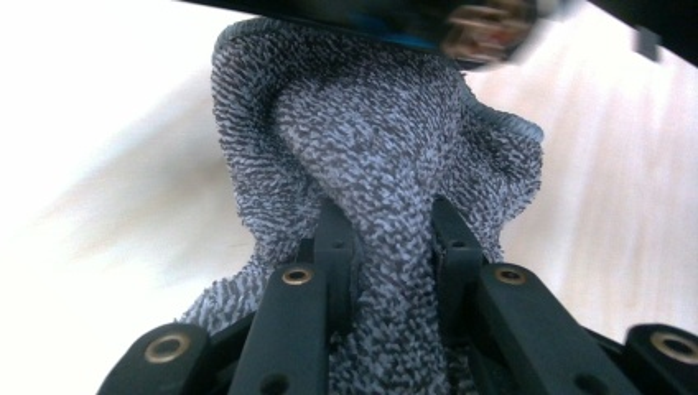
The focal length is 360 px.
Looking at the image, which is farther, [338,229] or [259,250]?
[259,250]

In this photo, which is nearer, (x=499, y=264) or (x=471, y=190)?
(x=499, y=264)

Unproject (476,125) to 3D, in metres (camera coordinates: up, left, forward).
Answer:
(0.024, -0.043, 0.121)

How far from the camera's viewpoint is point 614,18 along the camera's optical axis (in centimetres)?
32.8

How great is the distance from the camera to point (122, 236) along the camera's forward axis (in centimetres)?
12.5

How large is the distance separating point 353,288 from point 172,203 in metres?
0.09

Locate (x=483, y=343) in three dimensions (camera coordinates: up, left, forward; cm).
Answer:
(-2.8, -2.6, 6.8)

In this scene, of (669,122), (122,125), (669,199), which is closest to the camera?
(122,125)

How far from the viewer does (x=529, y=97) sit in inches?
9.08

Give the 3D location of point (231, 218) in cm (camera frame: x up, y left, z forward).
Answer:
(-0.8, 4.6, 13.8)

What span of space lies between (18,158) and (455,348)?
6.21 inches

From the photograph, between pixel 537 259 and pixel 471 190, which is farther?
pixel 537 259

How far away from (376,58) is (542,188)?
0.475ft

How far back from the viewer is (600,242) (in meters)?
0.19

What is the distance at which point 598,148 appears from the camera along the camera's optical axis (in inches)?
8.87

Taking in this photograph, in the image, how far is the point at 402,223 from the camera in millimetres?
77

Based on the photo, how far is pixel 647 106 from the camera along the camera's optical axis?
0.27 metres

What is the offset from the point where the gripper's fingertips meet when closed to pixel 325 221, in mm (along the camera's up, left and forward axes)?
(2, 15, -30)

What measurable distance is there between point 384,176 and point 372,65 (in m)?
0.03

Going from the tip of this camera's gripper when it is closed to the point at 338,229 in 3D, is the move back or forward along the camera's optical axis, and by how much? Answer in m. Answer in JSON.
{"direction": "back", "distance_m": 0.033}

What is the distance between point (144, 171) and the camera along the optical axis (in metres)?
0.14

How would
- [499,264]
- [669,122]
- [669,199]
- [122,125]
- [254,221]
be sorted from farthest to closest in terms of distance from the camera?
[669,122]
[669,199]
[122,125]
[254,221]
[499,264]

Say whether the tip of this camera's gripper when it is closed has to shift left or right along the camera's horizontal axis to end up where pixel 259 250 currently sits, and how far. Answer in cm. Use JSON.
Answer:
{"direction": "left", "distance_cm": 3.6}

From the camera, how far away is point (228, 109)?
9.2 cm

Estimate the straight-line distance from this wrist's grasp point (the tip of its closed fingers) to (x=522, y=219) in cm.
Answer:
10.1

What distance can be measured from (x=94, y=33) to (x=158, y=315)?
0.440 ft

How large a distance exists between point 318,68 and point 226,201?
7.3cm
